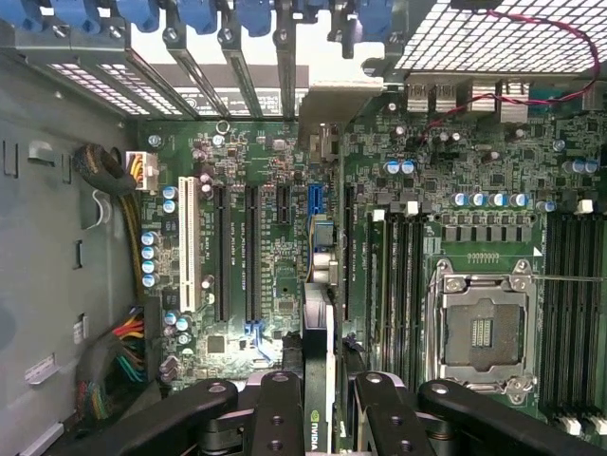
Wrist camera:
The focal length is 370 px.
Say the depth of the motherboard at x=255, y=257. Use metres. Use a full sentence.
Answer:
The distance between the camera and the motherboard at x=255, y=257 comes out to 0.249 m.
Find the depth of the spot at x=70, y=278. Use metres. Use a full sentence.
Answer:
The estimated depth of the spot at x=70, y=278 from the camera is 0.184 m.
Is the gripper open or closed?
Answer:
The gripper is closed around the card between its fingers.
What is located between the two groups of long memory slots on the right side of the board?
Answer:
The processor socket with its metal frame is between the two groups of memory slots.
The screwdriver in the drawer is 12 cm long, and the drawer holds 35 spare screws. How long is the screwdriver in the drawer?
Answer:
The screwdriver in the drawer is 12 cm long.
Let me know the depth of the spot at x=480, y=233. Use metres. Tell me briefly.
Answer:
The spot at x=480, y=233 is at a depth of 0.246 m.
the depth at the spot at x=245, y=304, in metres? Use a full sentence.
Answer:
Measured from the camera, the spot at x=245, y=304 is 0.250 m away.
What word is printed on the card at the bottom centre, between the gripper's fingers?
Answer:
NVIDIA
